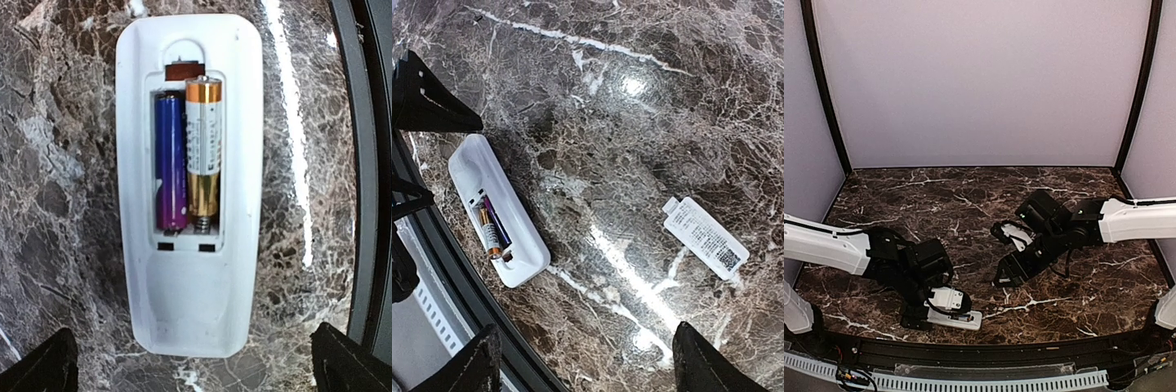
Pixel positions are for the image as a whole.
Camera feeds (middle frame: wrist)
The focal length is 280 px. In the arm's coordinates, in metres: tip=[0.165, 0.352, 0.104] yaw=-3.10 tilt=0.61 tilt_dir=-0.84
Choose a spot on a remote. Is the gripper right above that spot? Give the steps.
Remote: at (498, 211)
Spot straight below the gripper: (644, 275)
Error right in the image: about -0.106 m
Error up in the image: about 0.042 m
Image right, in the arm's axes = (cos(yaw), sin(yaw)) = (cos(-3.10), sin(-3.10)) = (-0.999, -0.042)
Image up, in the arm's axes = (-sin(yaw), cos(yaw)) = (0.042, -0.999)
Move = error right * image right + error up * image up = -0.106 * (-0.999, -0.042) + 0.042 * (0.042, -0.999) = (0.108, -0.038) m
Goal = tip + move = (0.165, 0.352) + (0.108, -0.038) = (0.273, 0.314) m
Length of the move = sqrt(0.108^2 + (-0.038)^2) = 0.114 m
Lined up (within 0.02 m)? 0.114 >= 0.02, so no
